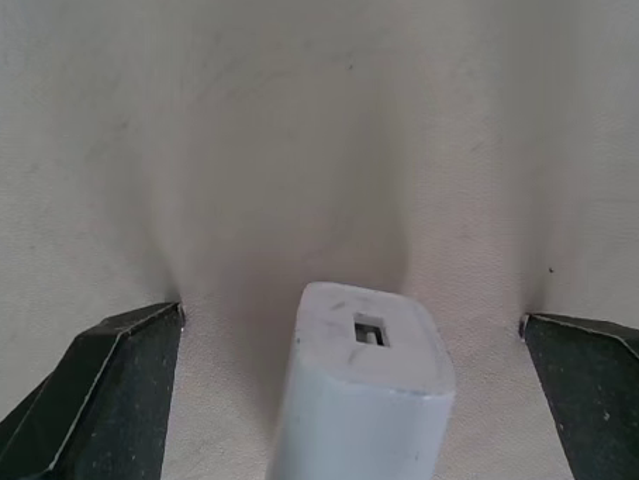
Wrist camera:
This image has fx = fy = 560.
distance camera to the charger at (356, 425) = 7.2 cm
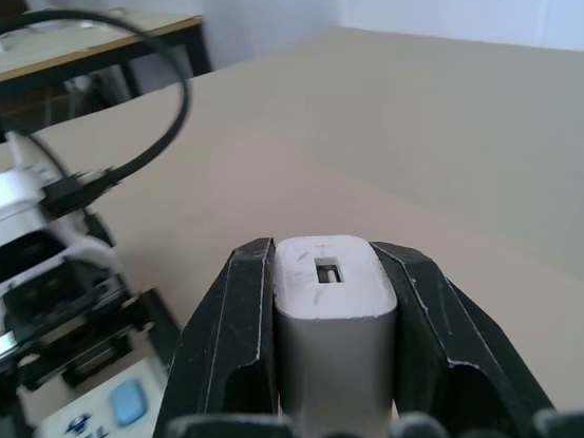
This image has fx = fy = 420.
distance camera to point (195, 341) = 6.2 cm
